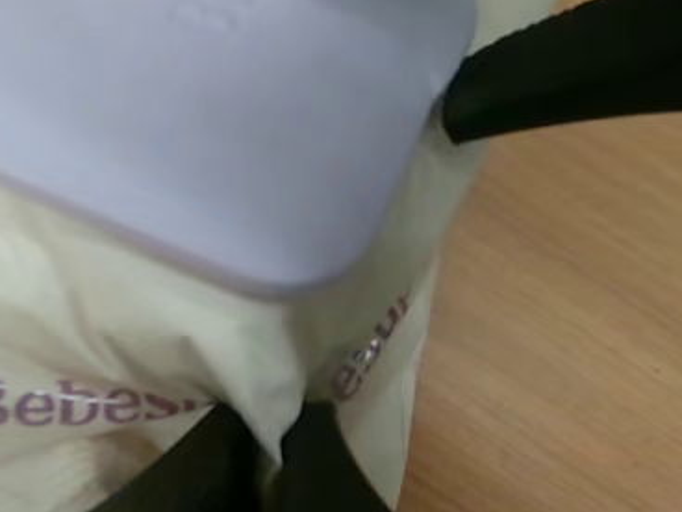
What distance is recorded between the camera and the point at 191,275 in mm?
101

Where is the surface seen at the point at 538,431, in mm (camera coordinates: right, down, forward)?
(51, 46, 187)

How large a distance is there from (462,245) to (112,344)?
0.406 ft

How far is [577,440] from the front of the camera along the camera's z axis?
0.619 ft

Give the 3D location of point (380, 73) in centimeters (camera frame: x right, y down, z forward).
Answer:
(0.6, -2.9, 11.4)

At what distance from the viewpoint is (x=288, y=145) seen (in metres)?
0.105

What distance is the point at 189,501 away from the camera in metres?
0.086

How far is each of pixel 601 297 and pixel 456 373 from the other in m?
0.055

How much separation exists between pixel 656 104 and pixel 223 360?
0.235ft

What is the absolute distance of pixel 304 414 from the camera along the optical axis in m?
0.116

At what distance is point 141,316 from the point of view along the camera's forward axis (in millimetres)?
102

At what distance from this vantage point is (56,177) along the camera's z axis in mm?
96

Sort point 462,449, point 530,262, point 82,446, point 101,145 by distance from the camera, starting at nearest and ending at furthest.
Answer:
point 101,145, point 82,446, point 462,449, point 530,262

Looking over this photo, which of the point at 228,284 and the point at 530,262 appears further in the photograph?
the point at 530,262

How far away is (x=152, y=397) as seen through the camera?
4.51 inches

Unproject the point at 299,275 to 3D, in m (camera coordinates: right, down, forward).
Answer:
(-0.006, 0.003, 0.098)

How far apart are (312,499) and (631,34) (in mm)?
74

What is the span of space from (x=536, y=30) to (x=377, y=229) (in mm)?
39

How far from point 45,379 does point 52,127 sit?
0.040 metres

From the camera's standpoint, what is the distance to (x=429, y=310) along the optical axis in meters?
0.189

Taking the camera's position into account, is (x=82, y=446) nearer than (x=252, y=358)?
No

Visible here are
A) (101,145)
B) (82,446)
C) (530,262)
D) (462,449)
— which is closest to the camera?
(101,145)
